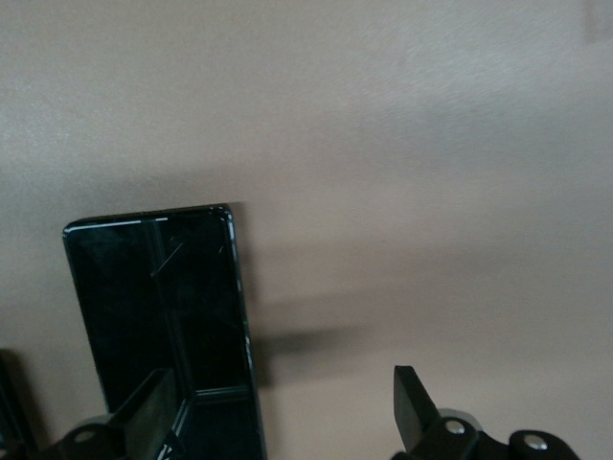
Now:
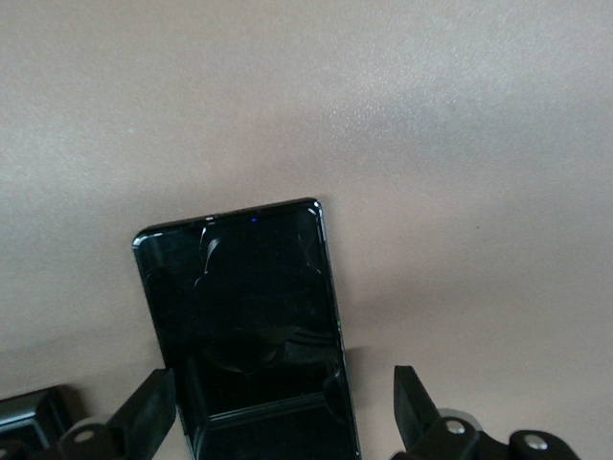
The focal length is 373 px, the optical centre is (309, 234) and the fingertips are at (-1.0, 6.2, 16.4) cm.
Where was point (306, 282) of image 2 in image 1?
[214, 278]
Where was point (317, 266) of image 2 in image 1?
[224, 264]
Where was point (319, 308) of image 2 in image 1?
[225, 301]
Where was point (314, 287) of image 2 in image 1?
[221, 282]
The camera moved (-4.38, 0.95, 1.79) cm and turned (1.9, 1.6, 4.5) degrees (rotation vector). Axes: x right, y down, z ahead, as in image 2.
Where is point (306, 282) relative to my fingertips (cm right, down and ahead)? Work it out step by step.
Same point in image 1: (214, 278)
Lens distortion: small
Without the rotation = (214, 278) rotated by (-1.9, -1.6, -4.5) degrees = (207, 299)
Disparity in x = 207 - 306 = -99 px
Pixels from centre = 207 - 309 = -102 px
Depth = (focal length * move right - pixels from centre * move ahead) / disparity = (373 * (-4.38) - (-102) * 1.79) / (-99) = (-1633.74 - (-182.58)) / (-99) = -1451.16 / (-99) = 14.7 cm
Right of the camera = (x - centre x) * depth / focal length = (306 - 309) * 14.7 / 373 = -0.1 cm
Down from the camera = (y - centre y) * depth / focal length = (282 - 234) * 14.7 / 373 = 1.9 cm
From the fingertips = (right, down, depth) - fingertips = (-0.1, 1.9, 14.7) - (-1.0, 6.2, 16.4) = (0.9, -4.3, -1.7) cm
Would closing now pinch that exact spot? no
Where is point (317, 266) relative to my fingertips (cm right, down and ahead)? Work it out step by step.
Same point in image 1: (224, 264)
Lens distortion: small
Without the rotation = (224, 264) rotated by (-1.9, -1.6, -4.5) degrees = (216, 284)
Disparity in x = 216 - 317 = -101 px
Pixels from centre = 216 - 309 = -93 px
Depth = (focal length * move right - pixels from centre * move ahead) / disparity = (373 * (-4.38) - (-93) * 1.79) / (-101) = (-1633.74 - (-166.47)) / (-101) = -1467.27 / (-101) = 14.5 cm
Right of the camera = (x - centre x) * depth / focal length = (317 - 309) * 14.5 / 373 = 0.3 cm
Down from the camera = (y - centre y) * depth / focal length = (266 - 234) * 14.5 / 373 = 1.2 cm
From the fingertips = (right, down, depth) - fingertips = (0.3, 1.2, 14.5) - (-1.0, 6.2, 16.4) = (1.3, -5.0, -1.9) cm
Would closing now pinch that exact spot? no
